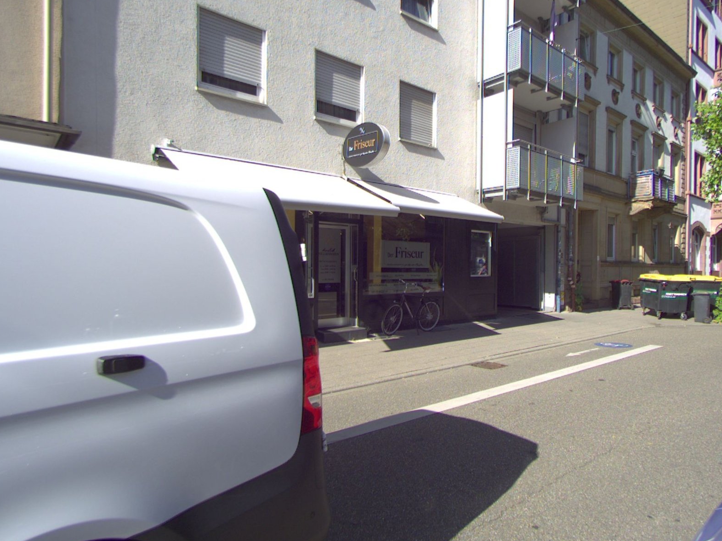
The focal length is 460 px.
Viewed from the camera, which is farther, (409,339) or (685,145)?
(685,145)

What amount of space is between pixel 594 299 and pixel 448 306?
8185mm

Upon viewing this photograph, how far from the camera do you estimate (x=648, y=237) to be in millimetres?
18989

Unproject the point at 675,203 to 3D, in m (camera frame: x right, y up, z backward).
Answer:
(13.14, 2.67, -18.40)

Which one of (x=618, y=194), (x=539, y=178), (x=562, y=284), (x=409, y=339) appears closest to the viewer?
(x=409, y=339)

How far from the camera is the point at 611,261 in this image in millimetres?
16753

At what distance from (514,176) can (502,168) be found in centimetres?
46

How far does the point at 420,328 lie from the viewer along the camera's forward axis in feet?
34.7

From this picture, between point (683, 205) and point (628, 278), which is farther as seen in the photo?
point (683, 205)

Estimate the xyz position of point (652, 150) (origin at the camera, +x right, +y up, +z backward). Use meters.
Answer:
(12.73, 5.02, -19.24)

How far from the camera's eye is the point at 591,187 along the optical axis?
15.4 m

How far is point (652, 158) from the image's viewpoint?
19.2 meters

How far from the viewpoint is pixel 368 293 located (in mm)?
10038

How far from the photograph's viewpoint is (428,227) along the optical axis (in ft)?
36.5

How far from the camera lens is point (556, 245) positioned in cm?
1458

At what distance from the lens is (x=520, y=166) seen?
1085cm

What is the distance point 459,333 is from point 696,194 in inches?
807

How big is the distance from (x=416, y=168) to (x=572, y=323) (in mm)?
5817

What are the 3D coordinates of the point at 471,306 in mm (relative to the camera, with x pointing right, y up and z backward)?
(2949, -896, -11872)

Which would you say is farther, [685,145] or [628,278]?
[685,145]

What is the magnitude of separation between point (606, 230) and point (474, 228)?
757cm

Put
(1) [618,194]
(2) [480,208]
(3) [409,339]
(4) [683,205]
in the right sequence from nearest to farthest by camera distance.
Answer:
(3) [409,339], (2) [480,208], (1) [618,194], (4) [683,205]

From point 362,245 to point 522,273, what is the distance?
8.08 metres
